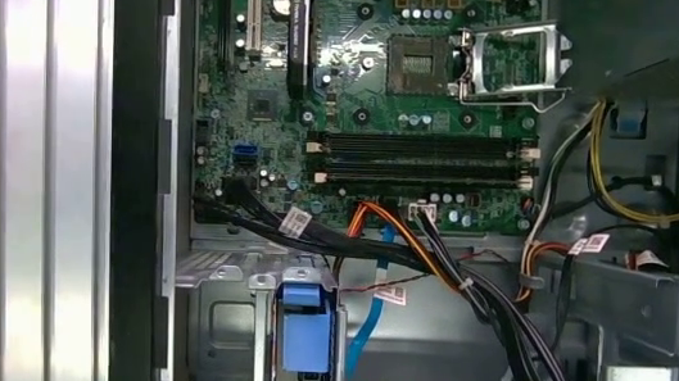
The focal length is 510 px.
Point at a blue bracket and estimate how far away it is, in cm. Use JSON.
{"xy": [308, 317], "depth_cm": 23.1}
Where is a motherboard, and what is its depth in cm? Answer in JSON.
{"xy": [340, 9], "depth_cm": 36.4}
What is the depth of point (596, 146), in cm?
33.6
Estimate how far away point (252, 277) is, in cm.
23.0
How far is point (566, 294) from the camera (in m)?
0.30
